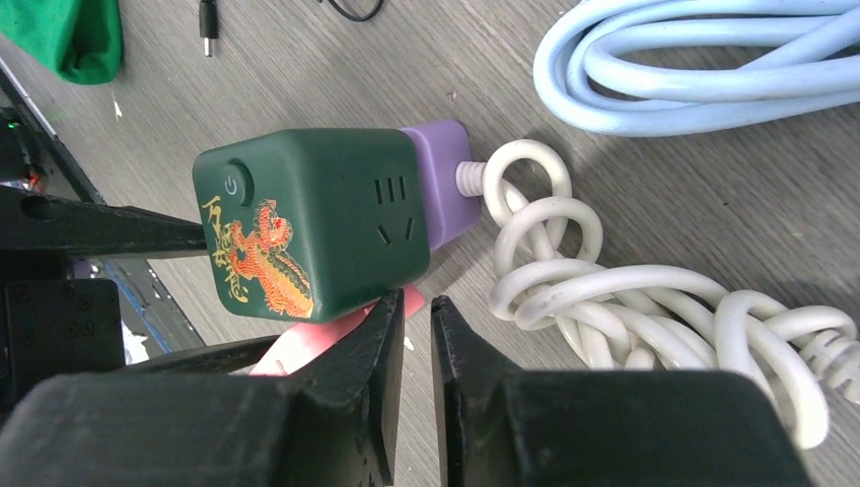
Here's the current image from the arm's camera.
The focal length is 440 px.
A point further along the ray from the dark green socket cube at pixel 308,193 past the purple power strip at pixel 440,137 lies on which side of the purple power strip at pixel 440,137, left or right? right
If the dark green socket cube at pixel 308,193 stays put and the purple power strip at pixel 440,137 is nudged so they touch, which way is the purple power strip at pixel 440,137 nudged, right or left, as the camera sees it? left
